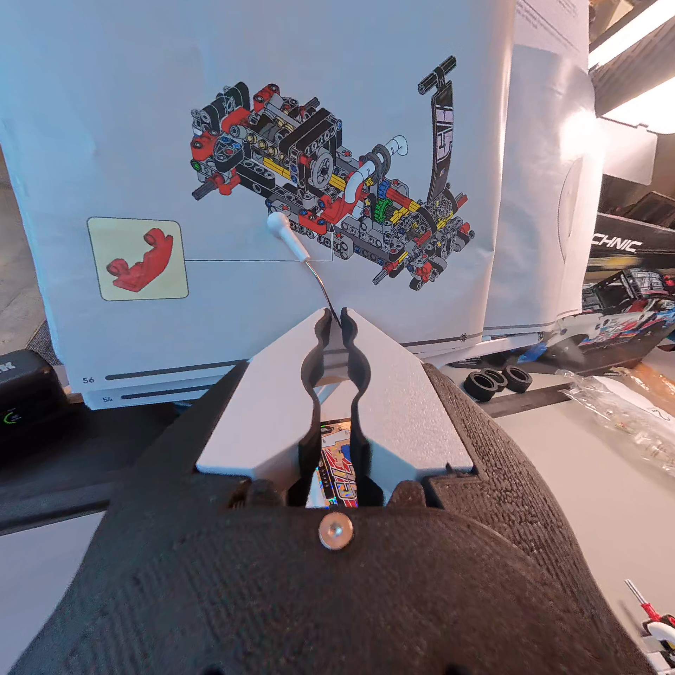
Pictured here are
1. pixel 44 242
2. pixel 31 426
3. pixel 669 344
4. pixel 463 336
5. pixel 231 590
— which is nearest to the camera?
pixel 231 590

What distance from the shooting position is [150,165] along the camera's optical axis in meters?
0.115

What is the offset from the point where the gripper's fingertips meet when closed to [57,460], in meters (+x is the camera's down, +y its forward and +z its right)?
(0.119, 0.088, -0.238)

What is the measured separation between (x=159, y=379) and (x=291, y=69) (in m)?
0.149

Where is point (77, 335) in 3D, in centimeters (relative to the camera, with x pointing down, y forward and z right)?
(-0.1, 11.7, -10.7)

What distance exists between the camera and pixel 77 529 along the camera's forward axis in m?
0.207

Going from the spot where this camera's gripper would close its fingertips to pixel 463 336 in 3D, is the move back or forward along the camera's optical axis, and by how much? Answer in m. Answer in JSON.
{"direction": "forward", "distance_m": 0.035}

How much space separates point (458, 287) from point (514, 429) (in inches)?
12.03

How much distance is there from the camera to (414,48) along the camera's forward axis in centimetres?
13.8

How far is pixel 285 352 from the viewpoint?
10.1 cm

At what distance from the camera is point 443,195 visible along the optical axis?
16.3 cm

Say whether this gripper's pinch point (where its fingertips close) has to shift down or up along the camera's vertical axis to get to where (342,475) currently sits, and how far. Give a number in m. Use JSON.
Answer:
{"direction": "down", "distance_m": 0.148}

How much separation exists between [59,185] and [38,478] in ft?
0.816

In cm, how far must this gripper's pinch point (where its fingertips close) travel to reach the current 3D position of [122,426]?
26.5

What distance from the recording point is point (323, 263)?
14.7 centimetres

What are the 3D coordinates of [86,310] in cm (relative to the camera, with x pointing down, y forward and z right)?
(-1.1, 11.7, -10.4)

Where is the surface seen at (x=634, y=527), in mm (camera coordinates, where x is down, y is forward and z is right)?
(203, 302, 316)

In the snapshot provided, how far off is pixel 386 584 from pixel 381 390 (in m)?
0.048

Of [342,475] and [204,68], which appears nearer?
[204,68]

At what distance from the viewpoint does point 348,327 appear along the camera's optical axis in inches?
4.91

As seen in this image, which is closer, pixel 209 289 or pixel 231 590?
pixel 231 590

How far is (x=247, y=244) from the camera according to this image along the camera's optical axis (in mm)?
133

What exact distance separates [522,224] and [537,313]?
0.231ft

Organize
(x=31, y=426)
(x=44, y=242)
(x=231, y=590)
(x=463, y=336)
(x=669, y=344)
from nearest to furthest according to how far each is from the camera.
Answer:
(x=231, y=590), (x=44, y=242), (x=463, y=336), (x=31, y=426), (x=669, y=344)

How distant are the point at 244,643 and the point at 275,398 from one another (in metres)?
0.050

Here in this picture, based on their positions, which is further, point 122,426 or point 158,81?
point 122,426

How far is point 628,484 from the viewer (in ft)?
1.143
